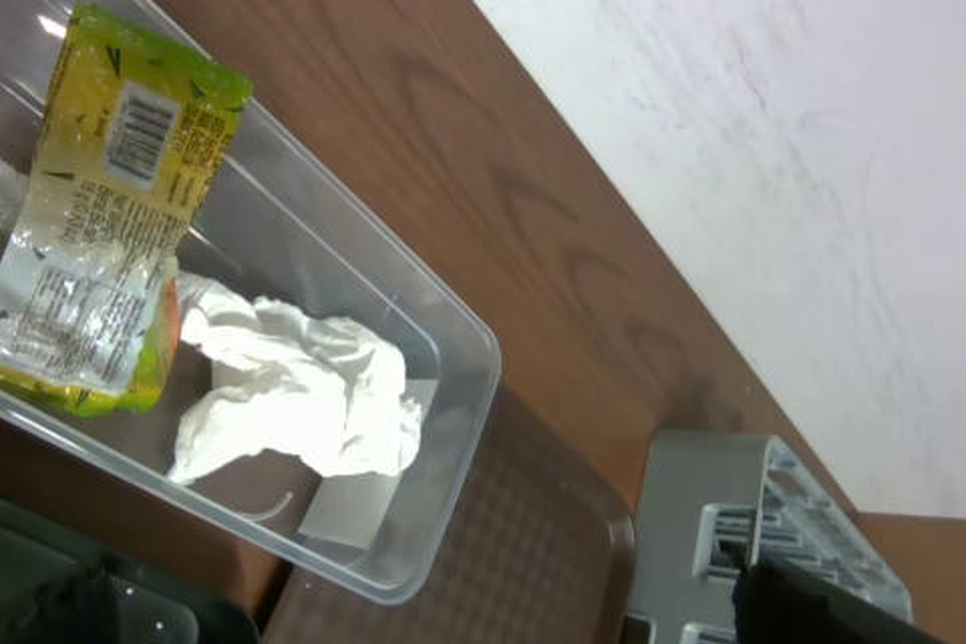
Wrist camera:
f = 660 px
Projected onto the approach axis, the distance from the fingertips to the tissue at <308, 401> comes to 17.9 cm.
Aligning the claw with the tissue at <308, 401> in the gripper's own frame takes 4.9 cm left and 6.9 cm down.
